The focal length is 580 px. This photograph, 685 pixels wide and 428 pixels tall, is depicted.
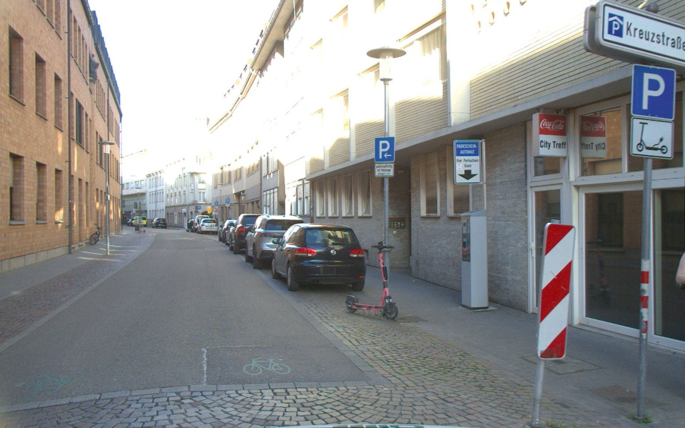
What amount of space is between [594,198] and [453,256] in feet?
15.4

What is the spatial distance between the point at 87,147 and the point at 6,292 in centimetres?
2001

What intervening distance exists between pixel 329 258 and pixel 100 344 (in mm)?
5971

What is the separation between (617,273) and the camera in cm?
820

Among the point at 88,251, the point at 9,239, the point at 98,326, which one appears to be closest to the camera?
the point at 98,326

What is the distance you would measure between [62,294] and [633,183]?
455 inches

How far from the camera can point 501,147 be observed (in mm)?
10524

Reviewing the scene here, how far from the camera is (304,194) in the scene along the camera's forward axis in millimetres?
27827

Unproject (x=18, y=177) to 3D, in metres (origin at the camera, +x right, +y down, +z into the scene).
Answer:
(-10.96, -1.04, 19.13)

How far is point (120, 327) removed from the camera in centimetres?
832

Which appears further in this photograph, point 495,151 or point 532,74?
point 495,151

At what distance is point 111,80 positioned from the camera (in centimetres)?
4775

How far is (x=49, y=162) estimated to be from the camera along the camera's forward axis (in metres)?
22.3

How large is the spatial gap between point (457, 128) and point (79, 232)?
78.5 ft

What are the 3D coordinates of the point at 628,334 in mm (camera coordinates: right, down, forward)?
(3714, 1562, 7625)

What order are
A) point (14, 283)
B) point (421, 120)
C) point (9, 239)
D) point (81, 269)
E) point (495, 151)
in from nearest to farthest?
point (495, 151)
point (421, 120)
point (14, 283)
point (9, 239)
point (81, 269)

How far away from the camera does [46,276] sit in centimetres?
1694

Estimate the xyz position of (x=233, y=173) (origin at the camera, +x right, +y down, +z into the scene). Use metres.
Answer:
(-11.99, -3.72, 60.41)

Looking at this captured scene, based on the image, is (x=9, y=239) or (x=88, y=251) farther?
(x=88, y=251)

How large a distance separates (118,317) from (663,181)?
26.6 ft

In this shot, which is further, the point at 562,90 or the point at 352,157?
the point at 352,157

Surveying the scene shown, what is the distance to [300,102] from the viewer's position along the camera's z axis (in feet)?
92.3

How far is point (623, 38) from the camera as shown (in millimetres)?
4564
